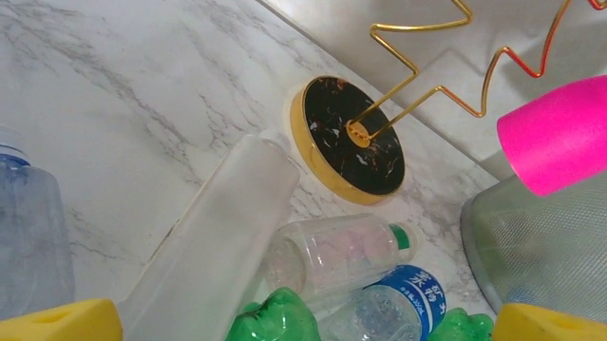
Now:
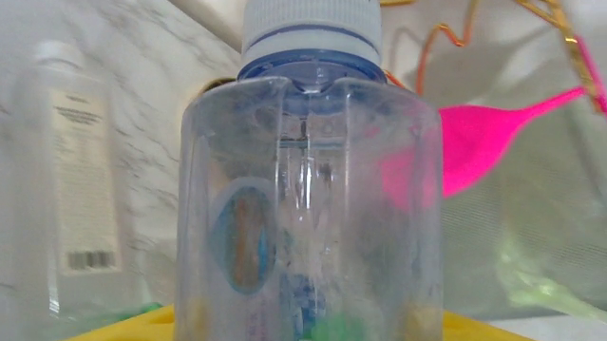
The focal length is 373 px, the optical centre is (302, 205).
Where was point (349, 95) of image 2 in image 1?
out of view
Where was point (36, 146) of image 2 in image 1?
[168, 137]
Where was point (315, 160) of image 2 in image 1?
out of view
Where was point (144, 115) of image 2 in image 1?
[255, 111]
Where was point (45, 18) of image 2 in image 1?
[170, 25]
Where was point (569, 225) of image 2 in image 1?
out of view
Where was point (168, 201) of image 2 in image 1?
hidden
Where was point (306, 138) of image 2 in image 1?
out of view
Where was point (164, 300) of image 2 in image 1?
hidden
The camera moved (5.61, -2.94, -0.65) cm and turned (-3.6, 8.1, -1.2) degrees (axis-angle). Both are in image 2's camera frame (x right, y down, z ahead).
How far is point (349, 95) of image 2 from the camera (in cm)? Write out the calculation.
In image 1: out of view, so can't triangulate
Depth by eye ≈ 7.9 cm
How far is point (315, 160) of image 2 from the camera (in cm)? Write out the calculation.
In image 1: out of view, so can't triangulate
Depth by eye ≈ 7.5 cm
